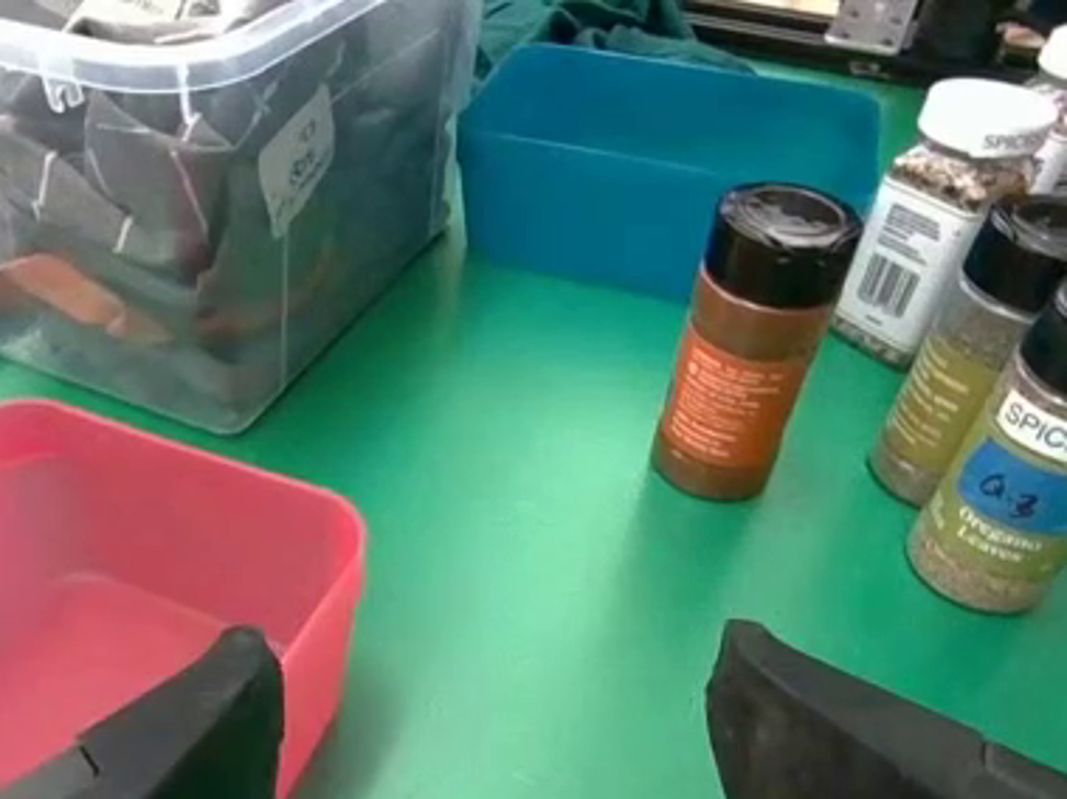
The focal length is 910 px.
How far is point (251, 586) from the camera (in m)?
0.28
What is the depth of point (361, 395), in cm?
38.3
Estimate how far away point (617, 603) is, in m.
0.31
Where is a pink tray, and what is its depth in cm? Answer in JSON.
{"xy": [52, 561], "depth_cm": 29.8}
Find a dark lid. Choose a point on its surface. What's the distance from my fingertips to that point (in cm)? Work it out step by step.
Where the fingertips would meet: at (493, 674), depth ~ 11.0 cm
Dark lid: at (784, 226), depth ~ 27.6 cm
Forward = object depth - fingertip depth = 27.6 - 11.0 = 16.6 cm
Right of the fingertips ~ 10.4 cm
Down from the fingertips ~ -10.7 cm
Straight-line distance = sqrt(forward**2 + right**2 + down**2) = sqrt(16.6**2 + 10.4**2 + (-10.7)**2) = 22.3 cm
